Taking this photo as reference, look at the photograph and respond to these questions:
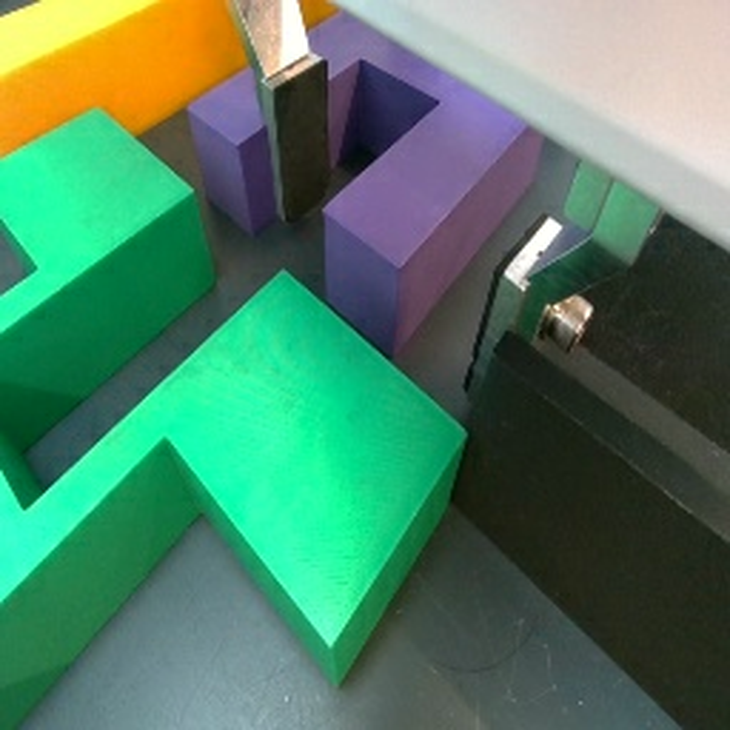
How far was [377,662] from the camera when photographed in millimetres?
105

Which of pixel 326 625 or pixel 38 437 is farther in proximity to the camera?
pixel 38 437

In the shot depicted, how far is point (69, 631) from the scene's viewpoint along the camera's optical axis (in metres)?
0.099

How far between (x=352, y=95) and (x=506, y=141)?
0.068 meters

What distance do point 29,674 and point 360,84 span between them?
182 mm

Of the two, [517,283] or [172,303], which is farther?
[172,303]

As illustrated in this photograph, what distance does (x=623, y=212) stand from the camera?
88mm

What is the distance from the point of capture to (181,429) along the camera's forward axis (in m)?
0.099

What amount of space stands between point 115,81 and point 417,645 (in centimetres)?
20.4

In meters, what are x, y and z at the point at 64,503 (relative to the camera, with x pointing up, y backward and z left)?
(-0.021, -0.091, 0.060)

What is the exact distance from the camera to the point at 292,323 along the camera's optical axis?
0.113 meters

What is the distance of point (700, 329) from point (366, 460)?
0.102m

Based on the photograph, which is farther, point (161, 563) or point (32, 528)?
point (161, 563)

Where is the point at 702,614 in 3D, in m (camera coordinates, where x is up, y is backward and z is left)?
(-0.033, -0.079, -0.062)

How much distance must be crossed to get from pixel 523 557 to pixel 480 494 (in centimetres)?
1.6

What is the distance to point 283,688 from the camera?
102 millimetres

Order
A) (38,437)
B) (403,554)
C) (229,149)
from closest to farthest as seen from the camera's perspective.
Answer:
(403,554)
(38,437)
(229,149)

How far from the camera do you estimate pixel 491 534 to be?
0.117 metres

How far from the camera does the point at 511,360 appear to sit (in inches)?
3.34

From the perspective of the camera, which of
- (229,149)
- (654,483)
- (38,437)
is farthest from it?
(229,149)

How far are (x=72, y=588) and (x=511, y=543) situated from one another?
0.332ft

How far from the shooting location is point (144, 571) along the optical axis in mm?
111

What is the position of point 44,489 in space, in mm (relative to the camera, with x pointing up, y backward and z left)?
(-25, -124, 88)
